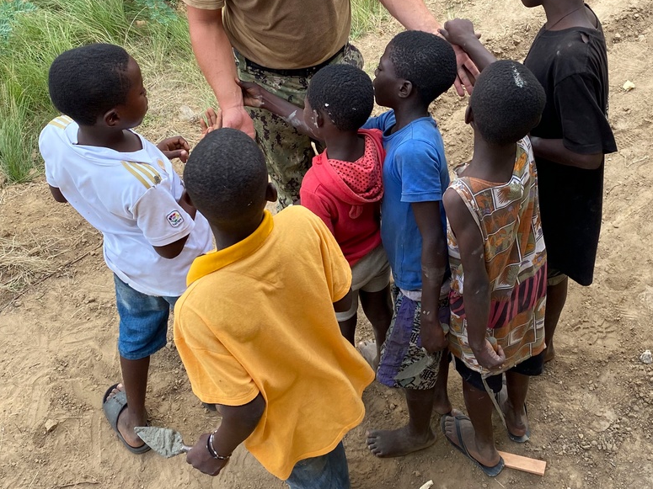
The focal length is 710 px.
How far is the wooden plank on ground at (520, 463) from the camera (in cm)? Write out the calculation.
Opposite edges: (500, 455), (546, 466)
Physical span ≈ 16.1 cm
Span in the image = √((546 - 500)² + (466 - 455)²) = 47 px
Depth = focal length × physical span / span in the image = 710 × 16.1 / 47 = 243.2 cm
